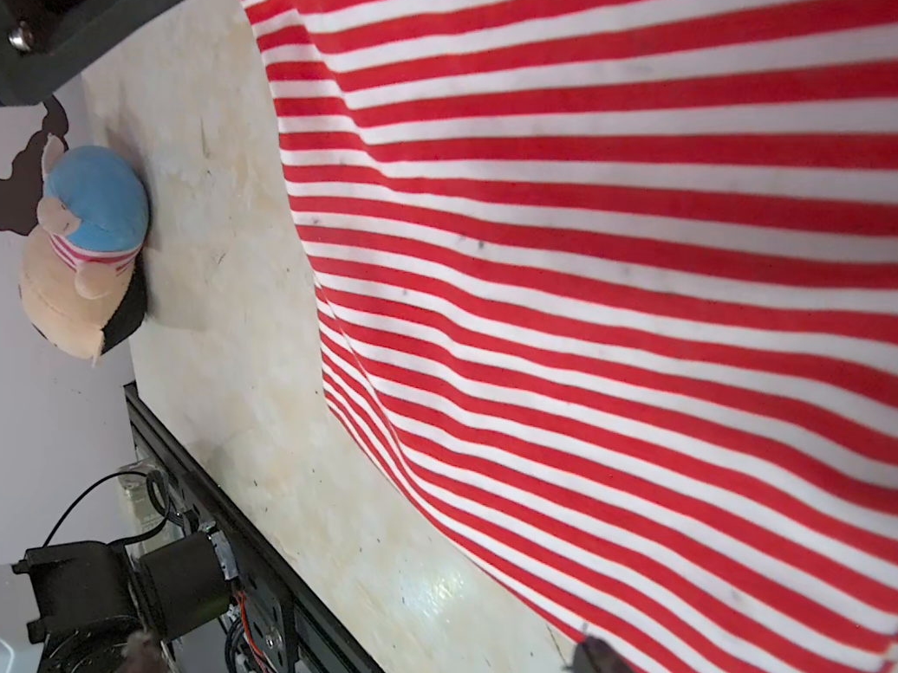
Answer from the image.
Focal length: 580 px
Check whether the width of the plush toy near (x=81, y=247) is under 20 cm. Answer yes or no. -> yes
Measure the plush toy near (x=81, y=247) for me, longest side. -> 16.1 cm
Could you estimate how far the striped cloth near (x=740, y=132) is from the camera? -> 11.4 cm
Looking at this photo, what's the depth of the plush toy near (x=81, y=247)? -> 43.7 cm
